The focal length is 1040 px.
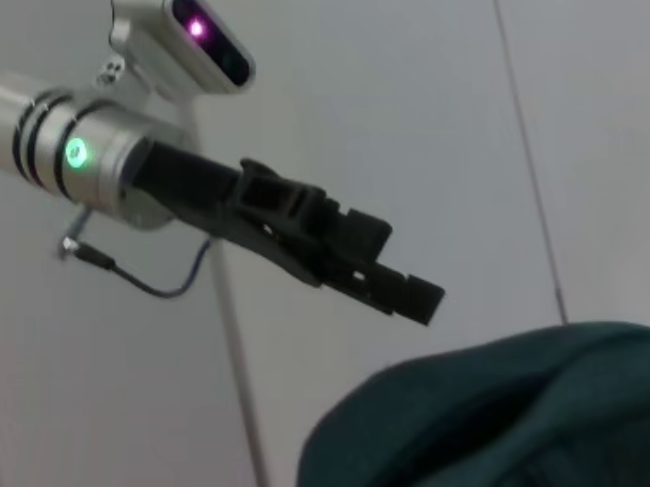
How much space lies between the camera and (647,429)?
1.170ft

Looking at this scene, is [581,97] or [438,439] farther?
[581,97]

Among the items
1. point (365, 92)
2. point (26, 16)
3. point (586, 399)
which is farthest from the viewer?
point (26, 16)

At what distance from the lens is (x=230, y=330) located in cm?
167.3

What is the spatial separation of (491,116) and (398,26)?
0.142m

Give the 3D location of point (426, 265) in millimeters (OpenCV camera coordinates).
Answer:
(97, 21, 1023)

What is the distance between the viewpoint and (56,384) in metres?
1.589

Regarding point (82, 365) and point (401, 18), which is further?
point (82, 365)

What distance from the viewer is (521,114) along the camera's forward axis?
0.814 meters

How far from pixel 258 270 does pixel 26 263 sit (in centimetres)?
35.7

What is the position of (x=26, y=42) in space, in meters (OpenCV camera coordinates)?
(-0.444, -0.300, 1.524)

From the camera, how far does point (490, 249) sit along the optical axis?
0.917 meters

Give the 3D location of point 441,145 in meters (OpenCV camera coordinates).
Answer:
(0.103, -0.087, 0.932)

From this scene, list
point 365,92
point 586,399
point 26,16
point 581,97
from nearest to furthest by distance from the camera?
point 586,399 → point 581,97 → point 365,92 → point 26,16

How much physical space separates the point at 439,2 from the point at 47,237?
34.92 inches

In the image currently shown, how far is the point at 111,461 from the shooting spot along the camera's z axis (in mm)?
1633

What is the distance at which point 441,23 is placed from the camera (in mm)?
874

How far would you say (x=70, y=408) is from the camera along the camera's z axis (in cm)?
160.1

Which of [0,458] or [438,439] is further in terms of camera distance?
[0,458]

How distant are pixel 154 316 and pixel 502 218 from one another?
868mm

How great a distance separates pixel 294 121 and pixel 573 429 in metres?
0.889

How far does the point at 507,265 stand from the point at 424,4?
23.2cm

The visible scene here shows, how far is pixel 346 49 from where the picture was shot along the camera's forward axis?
103.6 cm
